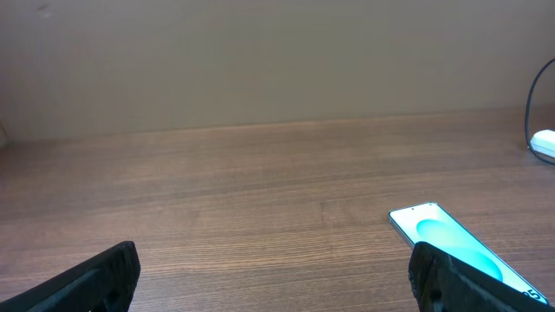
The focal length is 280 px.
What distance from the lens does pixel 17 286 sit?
288 mm

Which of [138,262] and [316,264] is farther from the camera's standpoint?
[316,264]

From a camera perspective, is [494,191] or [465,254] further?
[494,191]

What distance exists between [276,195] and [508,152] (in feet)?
1.343

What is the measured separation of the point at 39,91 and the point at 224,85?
36.8cm

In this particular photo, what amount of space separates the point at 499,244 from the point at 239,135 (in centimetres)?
44.7

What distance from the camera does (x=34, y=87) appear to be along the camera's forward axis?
553 millimetres

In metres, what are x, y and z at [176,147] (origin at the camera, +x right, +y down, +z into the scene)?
(-0.197, -0.018, 0.547)

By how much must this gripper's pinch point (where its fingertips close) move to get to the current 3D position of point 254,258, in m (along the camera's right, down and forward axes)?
(-0.025, 0.078, 0.212)

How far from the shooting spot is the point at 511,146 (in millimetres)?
493

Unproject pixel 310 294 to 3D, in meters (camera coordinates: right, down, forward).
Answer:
(0.032, 0.131, 0.268)

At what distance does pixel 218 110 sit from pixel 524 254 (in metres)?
0.535

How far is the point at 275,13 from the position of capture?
1.704ft

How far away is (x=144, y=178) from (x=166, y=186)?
5.3 centimetres

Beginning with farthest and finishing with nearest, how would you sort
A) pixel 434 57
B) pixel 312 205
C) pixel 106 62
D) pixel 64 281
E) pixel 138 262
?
pixel 434 57 → pixel 106 62 → pixel 312 205 → pixel 138 262 → pixel 64 281

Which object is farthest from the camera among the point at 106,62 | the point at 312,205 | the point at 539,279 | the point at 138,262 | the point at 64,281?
the point at 106,62

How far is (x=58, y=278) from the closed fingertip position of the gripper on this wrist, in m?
0.059

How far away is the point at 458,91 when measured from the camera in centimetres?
62.1

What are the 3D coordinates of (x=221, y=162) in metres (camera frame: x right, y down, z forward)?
(-0.098, 0.010, 0.490)

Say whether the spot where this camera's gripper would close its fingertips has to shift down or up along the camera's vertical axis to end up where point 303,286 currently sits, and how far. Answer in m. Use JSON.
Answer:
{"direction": "down", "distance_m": 0.094}

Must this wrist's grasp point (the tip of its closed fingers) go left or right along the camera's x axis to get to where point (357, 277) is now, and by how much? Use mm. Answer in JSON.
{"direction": "right", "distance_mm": 81}

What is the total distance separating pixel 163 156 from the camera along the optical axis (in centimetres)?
51.8

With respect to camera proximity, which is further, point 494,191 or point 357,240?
point 494,191

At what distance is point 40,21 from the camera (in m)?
0.498

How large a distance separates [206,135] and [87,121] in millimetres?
261

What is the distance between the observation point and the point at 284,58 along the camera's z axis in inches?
22.05

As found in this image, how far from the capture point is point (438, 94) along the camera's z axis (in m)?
0.621
